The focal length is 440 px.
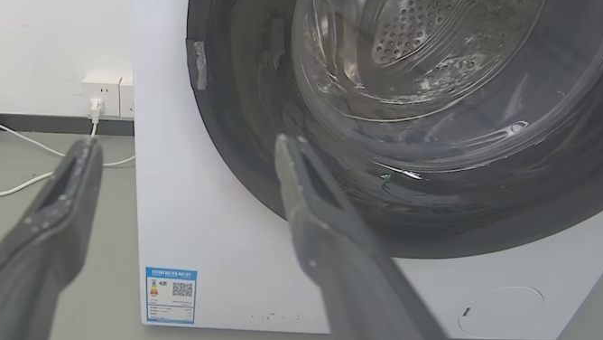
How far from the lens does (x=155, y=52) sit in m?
0.411

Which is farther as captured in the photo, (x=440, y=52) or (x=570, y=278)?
(x=570, y=278)

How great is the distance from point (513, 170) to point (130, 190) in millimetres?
756

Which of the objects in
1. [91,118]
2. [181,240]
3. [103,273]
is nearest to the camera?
[181,240]

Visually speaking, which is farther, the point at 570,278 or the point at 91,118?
the point at 91,118

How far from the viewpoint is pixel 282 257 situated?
0.605 m

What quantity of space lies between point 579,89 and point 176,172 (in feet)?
1.395

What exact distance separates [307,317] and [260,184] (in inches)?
11.19

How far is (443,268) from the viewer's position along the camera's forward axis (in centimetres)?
65.7

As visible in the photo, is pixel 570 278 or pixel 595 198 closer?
pixel 595 198

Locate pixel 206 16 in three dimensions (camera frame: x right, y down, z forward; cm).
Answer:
(-8.2, -13.5, 37.4)

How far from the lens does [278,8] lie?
0.394 meters

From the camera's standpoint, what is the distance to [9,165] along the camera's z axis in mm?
975

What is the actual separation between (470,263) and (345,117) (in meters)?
0.291

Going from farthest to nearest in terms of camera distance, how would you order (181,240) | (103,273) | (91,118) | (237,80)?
(91,118) → (103,273) → (181,240) → (237,80)

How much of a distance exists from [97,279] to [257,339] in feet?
0.961

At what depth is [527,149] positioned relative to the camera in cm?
52.5

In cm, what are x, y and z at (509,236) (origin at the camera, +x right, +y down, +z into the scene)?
(22.1, 7.0, 55.0)

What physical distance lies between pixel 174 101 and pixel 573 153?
0.411m

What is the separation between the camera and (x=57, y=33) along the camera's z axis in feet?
3.212

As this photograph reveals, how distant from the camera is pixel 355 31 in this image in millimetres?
470

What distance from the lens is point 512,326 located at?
29.84 inches

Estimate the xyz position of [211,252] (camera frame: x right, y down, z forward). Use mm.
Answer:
(-117, 108, 583)
